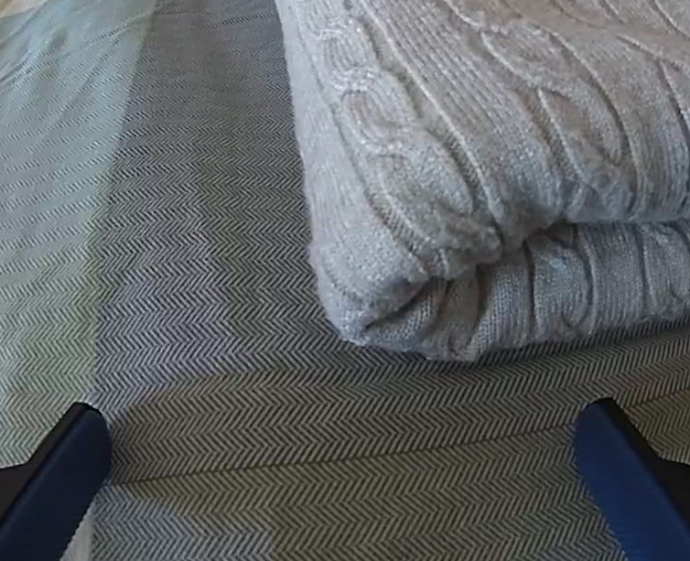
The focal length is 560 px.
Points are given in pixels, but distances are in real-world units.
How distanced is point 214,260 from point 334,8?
0.252 ft

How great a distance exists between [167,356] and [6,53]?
0.183 meters

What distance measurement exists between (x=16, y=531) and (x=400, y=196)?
0.300 ft

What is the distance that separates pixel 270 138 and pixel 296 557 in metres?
0.129

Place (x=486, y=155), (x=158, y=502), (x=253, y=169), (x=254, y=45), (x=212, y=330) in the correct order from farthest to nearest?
(x=254, y=45)
(x=253, y=169)
(x=212, y=330)
(x=158, y=502)
(x=486, y=155)

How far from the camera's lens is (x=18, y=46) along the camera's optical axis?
0.218 metres

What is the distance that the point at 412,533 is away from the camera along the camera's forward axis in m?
0.119

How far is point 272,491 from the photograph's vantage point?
0.410 feet

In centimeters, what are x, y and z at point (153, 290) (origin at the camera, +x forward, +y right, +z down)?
(15.5, -5.5, 0.3)

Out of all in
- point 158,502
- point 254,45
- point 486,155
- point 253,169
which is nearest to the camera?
point 486,155

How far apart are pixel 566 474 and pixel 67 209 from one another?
0.552 feet

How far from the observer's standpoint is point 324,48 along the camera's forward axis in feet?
0.415

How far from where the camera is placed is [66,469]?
100 mm

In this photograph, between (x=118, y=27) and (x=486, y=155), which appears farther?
(x=118, y=27)

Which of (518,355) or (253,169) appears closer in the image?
(518,355)

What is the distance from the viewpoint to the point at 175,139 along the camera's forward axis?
0.606 feet

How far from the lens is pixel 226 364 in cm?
14.3

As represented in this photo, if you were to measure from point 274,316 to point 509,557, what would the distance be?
0.085m

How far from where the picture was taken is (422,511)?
12.2cm

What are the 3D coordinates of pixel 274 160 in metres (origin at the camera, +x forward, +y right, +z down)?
(0.178, -0.023, -0.038)

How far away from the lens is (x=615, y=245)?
12.7 centimetres

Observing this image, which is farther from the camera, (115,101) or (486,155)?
(115,101)

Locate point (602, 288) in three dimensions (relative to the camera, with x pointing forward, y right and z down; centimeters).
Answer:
(12.7, 6.2, 0.2)
